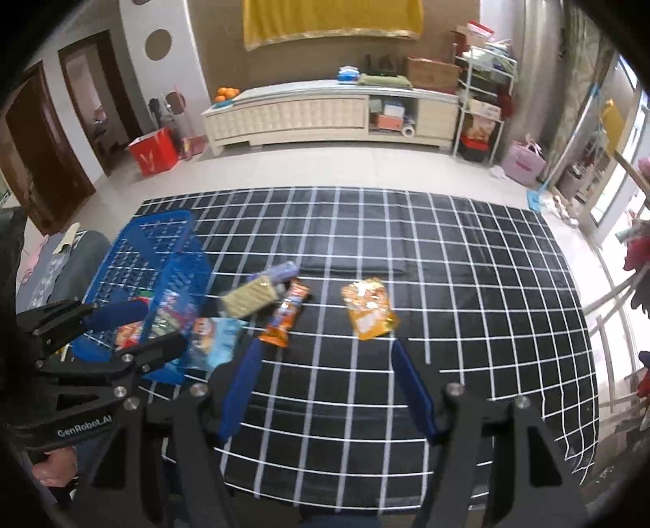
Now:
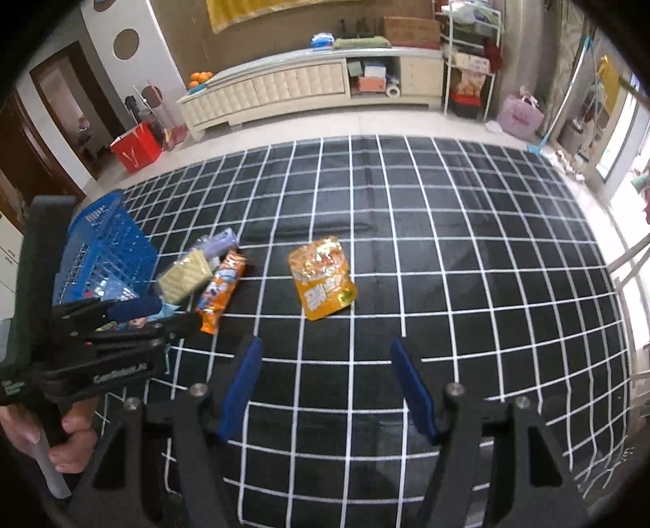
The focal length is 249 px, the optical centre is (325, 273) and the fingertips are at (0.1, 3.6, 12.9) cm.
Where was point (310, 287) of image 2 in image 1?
[361, 316]
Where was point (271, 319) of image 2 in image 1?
[330, 338]
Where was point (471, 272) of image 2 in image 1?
[474, 311]
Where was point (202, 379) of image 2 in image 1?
[266, 384]
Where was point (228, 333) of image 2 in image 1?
[293, 347]
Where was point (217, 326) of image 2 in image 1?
[287, 342]
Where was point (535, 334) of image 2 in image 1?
[518, 357]
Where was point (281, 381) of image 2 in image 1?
[338, 385]
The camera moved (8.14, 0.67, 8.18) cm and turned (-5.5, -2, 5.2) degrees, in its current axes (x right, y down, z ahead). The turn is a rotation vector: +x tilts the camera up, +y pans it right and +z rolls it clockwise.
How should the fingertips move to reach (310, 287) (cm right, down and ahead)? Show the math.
In image 1: (361, 316)
Lens distortion: small
With the camera's turn undone = (361, 316) rotated by (5.5, 2, -5.2) degrees = (372, 288)
Shift in x = 372 - 310 = 62 px
Pixels from centre = 372 - 325 = 47 px
Depth = (focal length * move right - pixels from centre * move ahead) / shift = (249 * 8.14 - 47 * 8.18) / 62 = (2026.86 - 384.46) / 62 = 1642.4 / 62 = 26.5 cm
Right of the camera = (x - centre x) * depth / focal length = (310 - 325) * 26.5 / 249 = -1.6 cm
Down from the camera = (y - centre y) * depth / focal length = (287 - 273) * 26.5 / 249 = 1.5 cm
Offset = (right, down, depth) - fingertips = (-1.6, 1.5, 26.5) - (0.1, 3.6, 12.9) = (-1.7, -2.1, 13.6) cm
If I closed now, would that point be between the fingertips? no
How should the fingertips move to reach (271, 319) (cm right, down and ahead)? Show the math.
In image 1: (330, 338)
Lens distortion: small
With the camera's turn undone = (330, 338) rotated by (5.5, 2, -5.2) degrees = (343, 312)
Shift in x = 343 - 271 = 72 px
Pixels from centre = 343 - 325 = 18 px
Depth = (focal length * move right - pixels from centre * move ahead) / shift = (249 * 8.14 - 18 * 8.18) / 72 = (2026.86 - 147.24) / 72 = 1879.62 / 72 = 26.1 cm
Right of the camera ≈ -5.8 cm
Down from the camera ≈ 4.9 cm
Offset = (right, down, depth) - fingertips = (-5.8, 4.9, 26.1) - (0.1, 3.6, 12.9) = (-5.9, 1.3, 13.2) cm
If I closed now, would that point be between the fingertips? no
